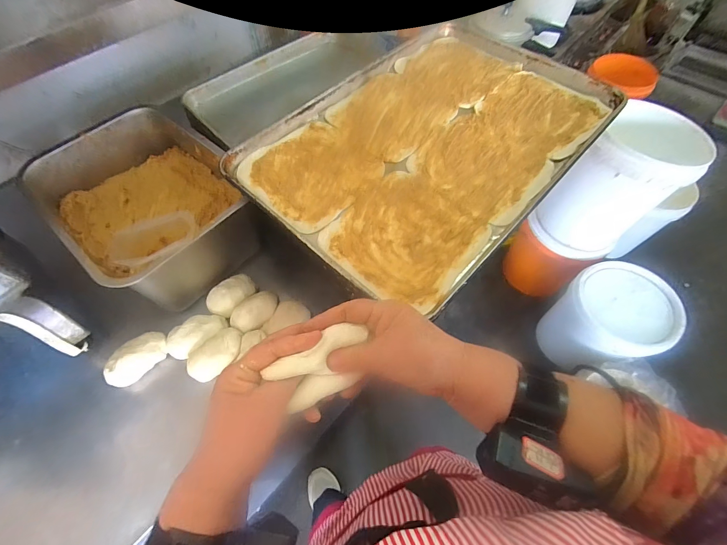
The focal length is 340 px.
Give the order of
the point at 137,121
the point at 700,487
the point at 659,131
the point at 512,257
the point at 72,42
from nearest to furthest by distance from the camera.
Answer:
the point at 700,487 → the point at 72,42 → the point at 137,121 → the point at 659,131 → the point at 512,257

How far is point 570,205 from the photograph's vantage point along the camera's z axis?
104.9 cm

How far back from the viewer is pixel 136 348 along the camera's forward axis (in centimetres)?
51.3

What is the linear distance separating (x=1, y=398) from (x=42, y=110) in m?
0.631

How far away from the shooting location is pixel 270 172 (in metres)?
0.524

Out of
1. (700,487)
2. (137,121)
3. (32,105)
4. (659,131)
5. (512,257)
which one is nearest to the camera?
(700,487)

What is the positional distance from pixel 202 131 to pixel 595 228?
1.092m

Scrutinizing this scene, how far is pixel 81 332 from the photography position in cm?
52.3

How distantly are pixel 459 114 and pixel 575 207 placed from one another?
668mm

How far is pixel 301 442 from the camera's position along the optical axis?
1118mm

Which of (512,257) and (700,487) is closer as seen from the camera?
(700,487)

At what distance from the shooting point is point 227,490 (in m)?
0.244

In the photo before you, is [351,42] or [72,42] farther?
[351,42]

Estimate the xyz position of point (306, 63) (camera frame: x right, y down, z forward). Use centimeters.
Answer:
(-12.7, -46.2, 74.0)

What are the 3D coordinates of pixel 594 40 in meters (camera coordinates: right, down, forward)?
(1.303, -1.307, 1.889)

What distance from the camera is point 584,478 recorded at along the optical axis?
24.0 centimetres

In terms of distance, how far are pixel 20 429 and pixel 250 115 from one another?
65.6 cm

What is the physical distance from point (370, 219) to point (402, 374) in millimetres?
269

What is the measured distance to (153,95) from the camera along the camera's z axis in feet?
2.951

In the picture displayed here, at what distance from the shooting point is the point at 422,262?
1.461 feet

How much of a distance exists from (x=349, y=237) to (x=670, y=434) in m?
0.362

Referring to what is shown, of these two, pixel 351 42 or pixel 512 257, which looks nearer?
pixel 351 42

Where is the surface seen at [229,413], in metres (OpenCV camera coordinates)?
(-0.101, 0.106, 0.252)
